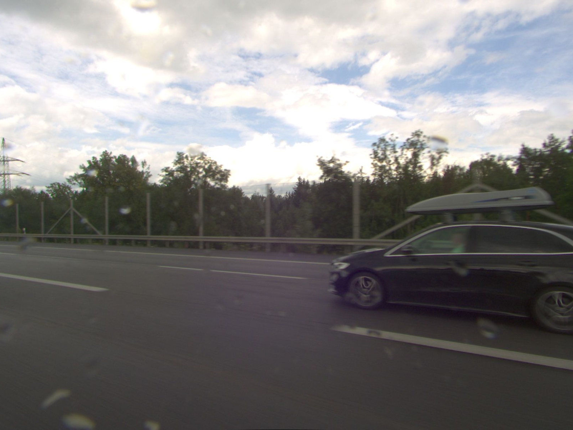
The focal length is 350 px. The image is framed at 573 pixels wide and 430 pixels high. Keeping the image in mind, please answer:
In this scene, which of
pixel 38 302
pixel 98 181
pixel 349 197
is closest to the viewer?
pixel 38 302

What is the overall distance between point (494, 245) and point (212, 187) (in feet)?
169

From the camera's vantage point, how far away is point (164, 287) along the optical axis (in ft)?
27.4

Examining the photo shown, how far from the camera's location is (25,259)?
15694 millimetres

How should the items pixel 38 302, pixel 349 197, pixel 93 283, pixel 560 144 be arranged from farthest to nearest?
pixel 560 144
pixel 349 197
pixel 93 283
pixel 38 302

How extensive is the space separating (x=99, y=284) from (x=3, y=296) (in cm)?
199

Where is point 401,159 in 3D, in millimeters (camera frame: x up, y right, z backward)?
(8582, 18662, -57793)

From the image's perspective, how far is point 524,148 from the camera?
153ft

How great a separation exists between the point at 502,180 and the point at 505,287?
47675mm

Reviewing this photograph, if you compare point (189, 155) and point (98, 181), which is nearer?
point (189, 155)

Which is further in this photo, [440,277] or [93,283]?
[93,283]

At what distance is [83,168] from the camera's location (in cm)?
7802

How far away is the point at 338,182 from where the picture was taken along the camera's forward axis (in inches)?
1697

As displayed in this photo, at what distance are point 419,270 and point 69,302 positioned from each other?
259 inches

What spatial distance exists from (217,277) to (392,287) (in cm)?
543

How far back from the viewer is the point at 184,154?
57.1 metres

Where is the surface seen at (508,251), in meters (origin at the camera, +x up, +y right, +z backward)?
(-0.53, 3.35, -5.37)

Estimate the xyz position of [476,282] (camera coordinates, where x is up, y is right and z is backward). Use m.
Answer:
(-0.97, 2.84, -5.30)

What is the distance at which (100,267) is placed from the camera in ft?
40.7

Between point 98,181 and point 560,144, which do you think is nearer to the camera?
point 560,144

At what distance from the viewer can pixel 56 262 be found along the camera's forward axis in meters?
14.1

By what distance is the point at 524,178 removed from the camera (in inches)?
1767

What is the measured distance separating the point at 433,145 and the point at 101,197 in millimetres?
59863
